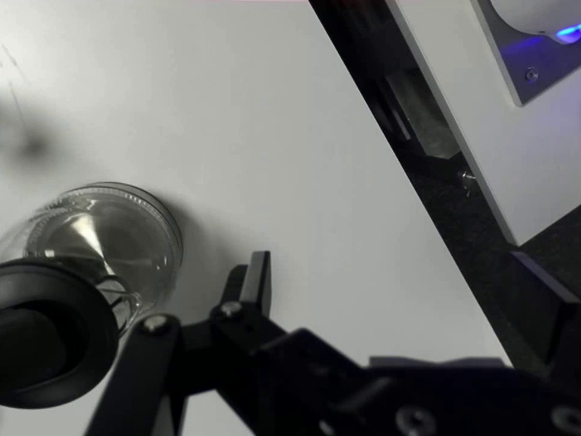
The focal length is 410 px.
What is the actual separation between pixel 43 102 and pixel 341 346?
46.6 centimetres

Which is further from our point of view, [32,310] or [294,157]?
[294,157]

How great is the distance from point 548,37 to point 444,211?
1001mm

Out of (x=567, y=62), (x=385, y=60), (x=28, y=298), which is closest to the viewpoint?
(x=28, y=298)

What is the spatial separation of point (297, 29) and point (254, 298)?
422 mm

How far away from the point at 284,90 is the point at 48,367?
0.357 meters

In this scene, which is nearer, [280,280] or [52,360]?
[52,360]

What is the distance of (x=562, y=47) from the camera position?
1.648 ft

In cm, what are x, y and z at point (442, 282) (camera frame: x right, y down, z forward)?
(21.3, 9.0, 57.4)

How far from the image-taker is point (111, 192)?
45.1cm

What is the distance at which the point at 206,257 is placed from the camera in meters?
0.514

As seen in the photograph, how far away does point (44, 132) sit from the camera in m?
0.458

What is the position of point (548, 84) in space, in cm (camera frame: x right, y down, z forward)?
(32.4, -16.8, 51.2)

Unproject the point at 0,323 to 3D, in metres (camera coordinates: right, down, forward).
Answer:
(-0.186, 0.068, 0.272)

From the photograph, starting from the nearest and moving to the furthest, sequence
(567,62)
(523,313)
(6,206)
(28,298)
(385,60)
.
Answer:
1. (523,313)
2. (28,298)
3. (6,206)
4. (567,62)
5. (385,60)

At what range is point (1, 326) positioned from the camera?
27.2cm

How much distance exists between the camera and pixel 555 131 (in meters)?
0.539

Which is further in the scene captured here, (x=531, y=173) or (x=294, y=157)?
(x=531, y=173)

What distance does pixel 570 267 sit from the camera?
1553 mm

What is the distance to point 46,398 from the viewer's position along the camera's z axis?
0.974 ft

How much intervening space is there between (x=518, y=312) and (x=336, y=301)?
0.416m

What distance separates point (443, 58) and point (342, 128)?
0.147 m

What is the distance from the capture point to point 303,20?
472 millimetres
